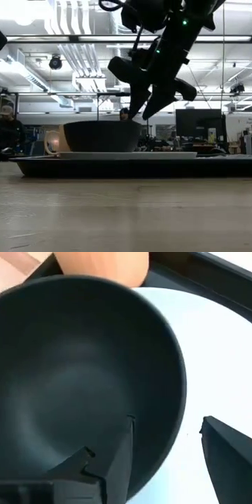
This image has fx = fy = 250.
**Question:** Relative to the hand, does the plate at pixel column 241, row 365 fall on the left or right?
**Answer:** Right

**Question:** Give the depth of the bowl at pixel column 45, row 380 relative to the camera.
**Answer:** Roughly 0.184 metres

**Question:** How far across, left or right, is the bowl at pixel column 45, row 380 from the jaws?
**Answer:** Left: 0.089 metres

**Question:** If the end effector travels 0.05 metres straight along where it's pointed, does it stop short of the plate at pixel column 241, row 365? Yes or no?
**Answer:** Yes

